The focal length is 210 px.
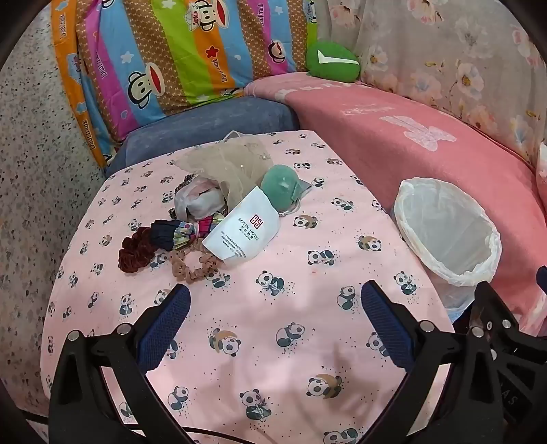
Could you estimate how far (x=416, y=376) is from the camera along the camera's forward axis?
41 millimetres

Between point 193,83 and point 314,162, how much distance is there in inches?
32.78

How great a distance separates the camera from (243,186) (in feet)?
0.953

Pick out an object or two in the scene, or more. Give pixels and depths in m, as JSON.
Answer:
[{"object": "striped cartoon quilt", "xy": [170, 61], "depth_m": 0.673}, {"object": "panda-print table", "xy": [274, 307], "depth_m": 0.228}, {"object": "white hotel packet", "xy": [244, 232], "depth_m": 0.269}, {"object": "green mask", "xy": [282, 186], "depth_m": 0.314}, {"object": "white bag", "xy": [448, 229], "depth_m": 0.374}, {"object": "green cushion", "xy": [333, 61], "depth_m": 0.990}]

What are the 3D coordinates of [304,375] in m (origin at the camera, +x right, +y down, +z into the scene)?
(0.031, 0.156, 0.170)

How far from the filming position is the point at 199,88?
0.860 metres

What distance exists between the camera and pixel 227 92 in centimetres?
98.0

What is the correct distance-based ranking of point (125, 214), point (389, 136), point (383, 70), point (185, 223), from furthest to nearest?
point (383, 70), point (389, 136), point (125, 214), point (185, 223)

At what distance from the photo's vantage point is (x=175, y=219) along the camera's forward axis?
330 millimetres

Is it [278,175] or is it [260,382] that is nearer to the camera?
[260,382]

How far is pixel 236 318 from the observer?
219 mm

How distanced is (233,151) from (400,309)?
300 mm

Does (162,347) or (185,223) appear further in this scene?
(185,223)

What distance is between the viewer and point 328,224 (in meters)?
0.310

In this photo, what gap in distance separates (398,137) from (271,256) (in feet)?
1.508

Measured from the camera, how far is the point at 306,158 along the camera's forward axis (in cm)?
45.4

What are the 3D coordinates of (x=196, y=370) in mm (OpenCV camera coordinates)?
(-84, 162, 175)
